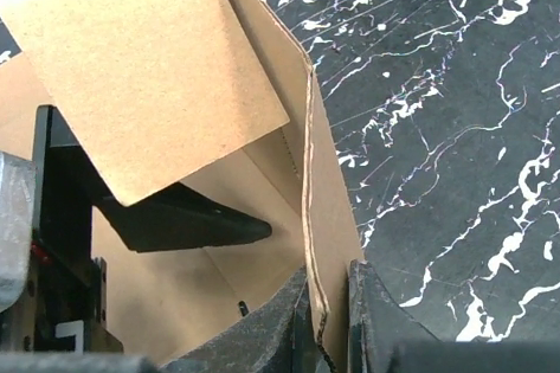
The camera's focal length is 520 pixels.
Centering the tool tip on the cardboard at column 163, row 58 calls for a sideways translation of 2 inches left.
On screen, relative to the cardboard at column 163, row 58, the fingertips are lower.
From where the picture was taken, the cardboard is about 6 inches away.
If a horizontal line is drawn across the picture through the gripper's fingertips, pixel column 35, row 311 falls below it.
